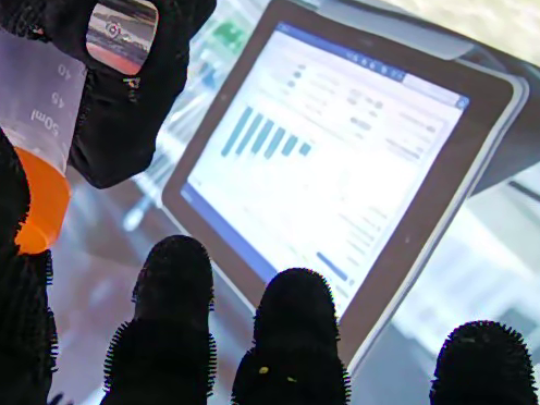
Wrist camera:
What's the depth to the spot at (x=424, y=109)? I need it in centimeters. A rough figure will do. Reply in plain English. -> Seen from the camera, the spot at (x=424, y=109) lies at a depth of 76cm.
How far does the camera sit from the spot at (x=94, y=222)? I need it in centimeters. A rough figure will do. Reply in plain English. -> From the viewpoint of this photo, the spot at (x=94, y=222) is 93cm away.
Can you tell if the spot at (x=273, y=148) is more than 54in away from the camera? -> No
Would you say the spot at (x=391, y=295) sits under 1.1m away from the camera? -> Yes
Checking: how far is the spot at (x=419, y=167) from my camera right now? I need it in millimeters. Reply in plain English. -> The distance between the lens and the spot at (x=419, y=167) is 731mm.
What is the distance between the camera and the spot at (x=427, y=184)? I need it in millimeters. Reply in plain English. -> The spot at (x=427, y=184) lies at roughly 716mm from the camera.
